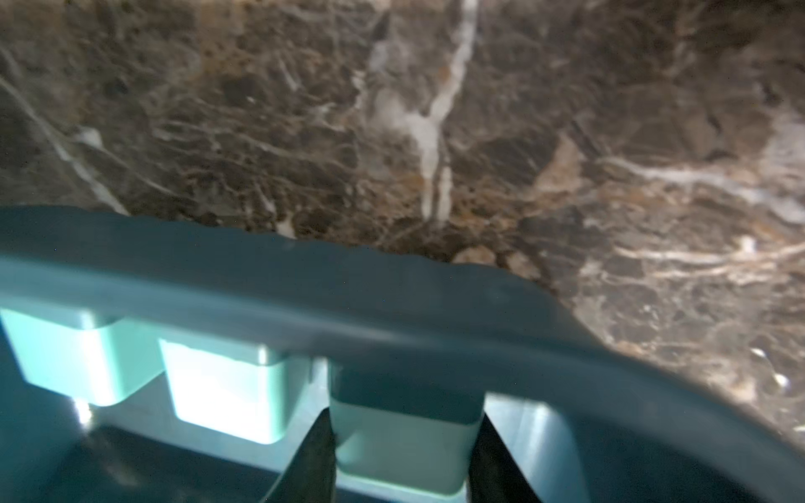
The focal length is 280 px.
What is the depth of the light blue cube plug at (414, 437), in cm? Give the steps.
Physical span ≈ 3.7 cm
Edges: (330, 419), (472, 450)
Apparent span = √((472 − 330)² + (450 − 419)²) = 145 px
Depth = focal length × physical span / apparent span = 280 × 3.7 / 145 = 7.1 cm
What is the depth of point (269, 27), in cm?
8.2
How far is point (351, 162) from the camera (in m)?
0.090
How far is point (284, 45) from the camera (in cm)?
8.3
